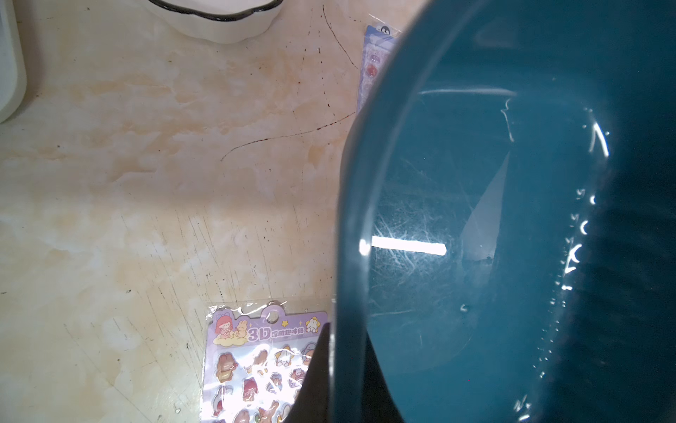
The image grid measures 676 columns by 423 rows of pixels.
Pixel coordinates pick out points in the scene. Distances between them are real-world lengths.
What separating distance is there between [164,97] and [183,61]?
0.03 metres

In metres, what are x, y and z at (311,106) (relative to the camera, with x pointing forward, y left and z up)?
(0.215, 0.025, 0.084)

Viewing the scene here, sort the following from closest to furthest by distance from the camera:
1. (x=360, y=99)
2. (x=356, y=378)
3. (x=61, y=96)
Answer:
(x=356, y=378), (x=61, y=96), (x=360, y=99)

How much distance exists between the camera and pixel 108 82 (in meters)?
0.16

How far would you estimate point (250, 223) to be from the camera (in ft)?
0.63

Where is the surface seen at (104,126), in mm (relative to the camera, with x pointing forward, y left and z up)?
(162, 162, 51)

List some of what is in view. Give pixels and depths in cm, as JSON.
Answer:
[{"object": "dark teal storage box", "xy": [513, 219], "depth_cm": 13.3}, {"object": "white scalloped bowl", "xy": [219, 22], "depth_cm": 15.5}]

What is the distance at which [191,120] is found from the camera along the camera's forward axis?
0.593 feet

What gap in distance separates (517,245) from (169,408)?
0.822 feet

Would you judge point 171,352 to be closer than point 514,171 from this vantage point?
No

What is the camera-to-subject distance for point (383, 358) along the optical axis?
0.502 feet

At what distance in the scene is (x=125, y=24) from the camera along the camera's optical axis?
0.557ft

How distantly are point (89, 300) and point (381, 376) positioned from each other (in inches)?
7.68

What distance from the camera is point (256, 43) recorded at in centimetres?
20.1

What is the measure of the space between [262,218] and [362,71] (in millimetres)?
165

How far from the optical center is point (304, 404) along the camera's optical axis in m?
0.06

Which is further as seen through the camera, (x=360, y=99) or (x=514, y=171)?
(x=360, y=99)

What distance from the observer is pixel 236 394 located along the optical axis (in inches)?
7.06
